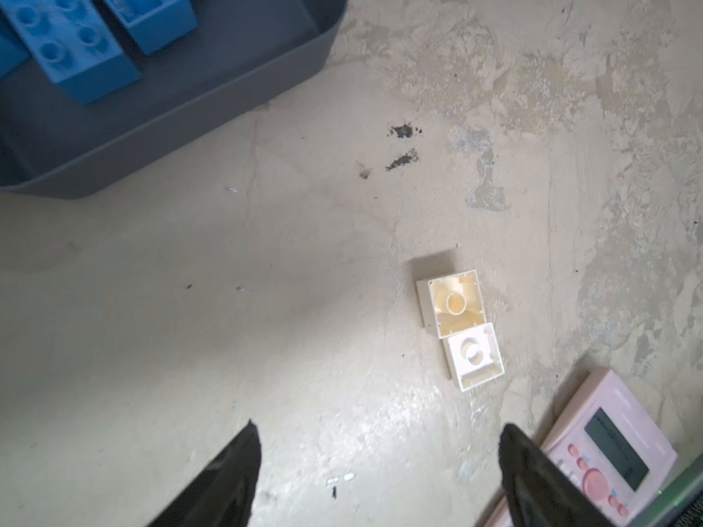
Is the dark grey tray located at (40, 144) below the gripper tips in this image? No.
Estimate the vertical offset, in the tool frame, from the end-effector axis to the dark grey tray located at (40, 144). Up 69 mm.
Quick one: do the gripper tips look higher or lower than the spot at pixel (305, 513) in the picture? Higher.
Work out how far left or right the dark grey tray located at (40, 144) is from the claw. Left 164 mm.
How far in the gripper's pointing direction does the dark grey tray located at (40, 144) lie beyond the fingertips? About 99 mm.
